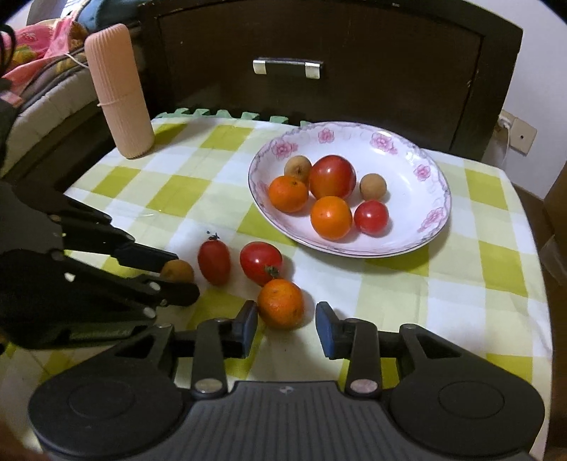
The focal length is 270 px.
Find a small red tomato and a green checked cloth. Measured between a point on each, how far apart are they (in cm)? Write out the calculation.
Small red tomato: at (260, 258), depth ≈ 18.4 cm
Green checked cloth: at (473, 287), depth ≈ 18.2 cm
Offset across the image ≈ 17.9 cm
Depth offset = 18.4 − 18.2 = 0.2 cm
Straight-line distance = √(offset across the image² + depth offset²) = √(17.9² + 0.2²) = 17.9 cm
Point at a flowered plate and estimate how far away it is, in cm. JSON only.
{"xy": [418, 197], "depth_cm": 22.9}
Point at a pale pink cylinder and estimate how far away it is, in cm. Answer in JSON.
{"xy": [133, 122], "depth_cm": 27.3}
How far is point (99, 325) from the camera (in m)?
0.09
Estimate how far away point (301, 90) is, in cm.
31.1
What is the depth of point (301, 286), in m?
0.20
